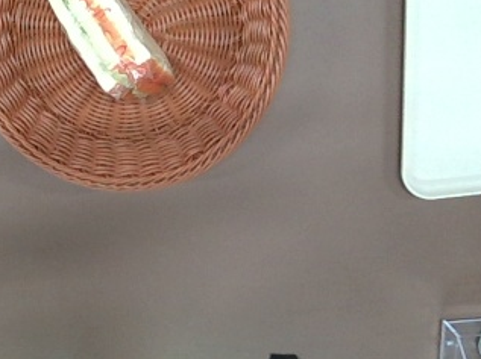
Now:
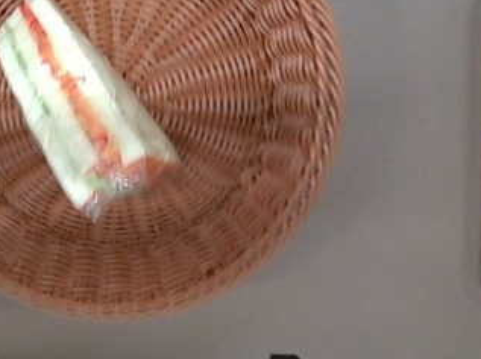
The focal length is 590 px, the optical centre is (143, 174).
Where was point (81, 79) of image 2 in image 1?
[107, 10]
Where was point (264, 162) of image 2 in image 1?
[235, 79]
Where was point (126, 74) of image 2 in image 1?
[137, 12]
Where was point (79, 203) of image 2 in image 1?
[106, 90]
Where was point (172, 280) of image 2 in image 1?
[167, 164]
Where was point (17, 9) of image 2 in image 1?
out of view
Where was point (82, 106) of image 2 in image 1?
[109, 27]
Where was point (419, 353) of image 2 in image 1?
[351, 231]
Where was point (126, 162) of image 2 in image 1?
[138, 62]
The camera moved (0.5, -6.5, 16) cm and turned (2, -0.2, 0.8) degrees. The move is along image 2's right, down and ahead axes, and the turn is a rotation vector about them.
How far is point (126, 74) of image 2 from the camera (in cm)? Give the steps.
Match in image 1: (137, 12)
Lens distortion: small
With the camera's turn undone = (137, 12) rotated by (-2, 0.2, -0.8) degrees = (137, 34)
Parallax in y = 34 - 74 = -40 px
Pixels from centre = 34 - 174 = -140 px
Depth = (focal length * move down - pixels from centre * move ahead) / parallax = (590 * (-6.5) - (-140) * 16) / (-40) = (-3835 - (-2240)) / (-40) = -1595 / (-40) = 39.9 cm
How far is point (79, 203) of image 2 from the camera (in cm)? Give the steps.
Match in image 1: (106, 90)
Lens distortion: small
With the camera's turn undone = (106, 90) rotated by (-2, 0.2, -0.8) degrees = (107, 111)
Parallax in y = 111 - 203 = -92 px
Pixels from centre = 111 - 174 = -63 px
Depth = (focal length * move down - pixels from centre * move ahead) / parallax = (590 * (-6.5) - (-63) * 16) / (-92) = (-3835 - (-1008)) / (-92) = -2827 / (-92) = 30.7 cm
